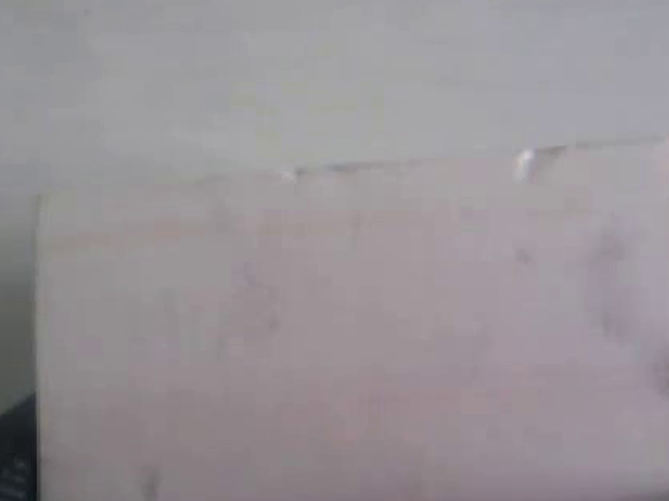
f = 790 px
Compute the depth of the point at (616, 288) in camera coordinates.
A: 5 cm B: 9 cm C: 16 cm D: 3 cm
B
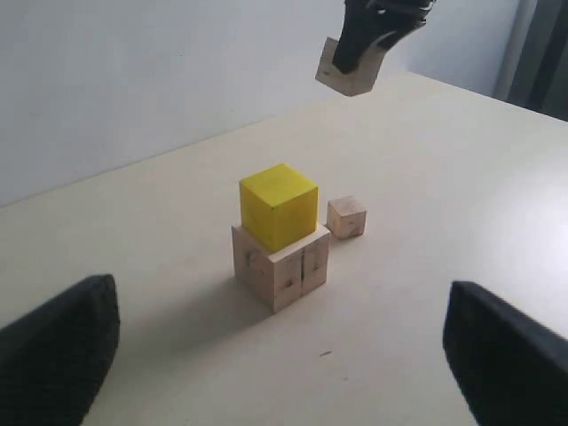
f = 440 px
Compute the depth of the point at (177, 269) in camera coordinates.
A: 54 cm B: 103 cm
A
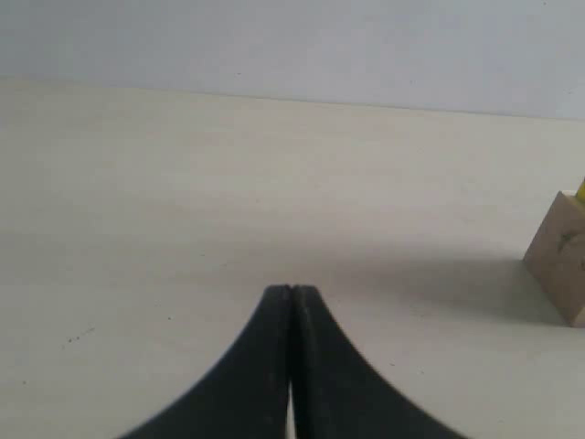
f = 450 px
Compute the depth of the point at (82, 164) in camera coordinates.
A: 77 cm B: 29 cm C: 47 cm
C
